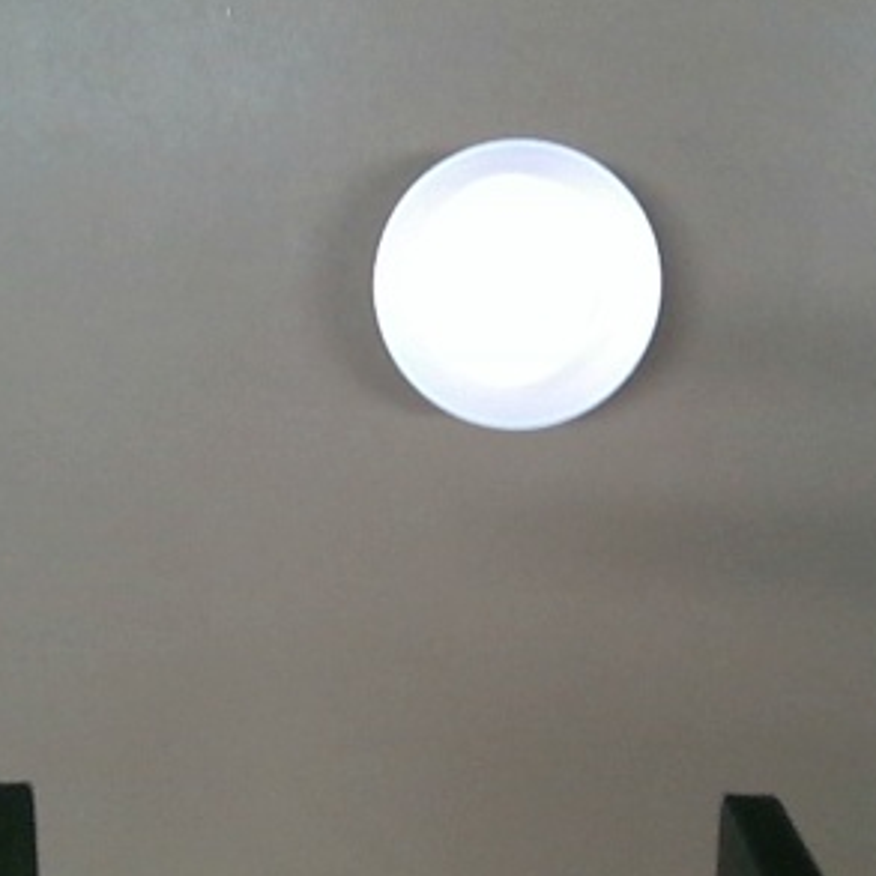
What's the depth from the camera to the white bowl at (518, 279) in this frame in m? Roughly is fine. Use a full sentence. The white bowl at (518, 279) has a depth from the camera of 0.52 m.
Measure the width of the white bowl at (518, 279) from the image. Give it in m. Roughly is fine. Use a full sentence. The estimated width of the white bowl at (518, 279) is 0.13 m.
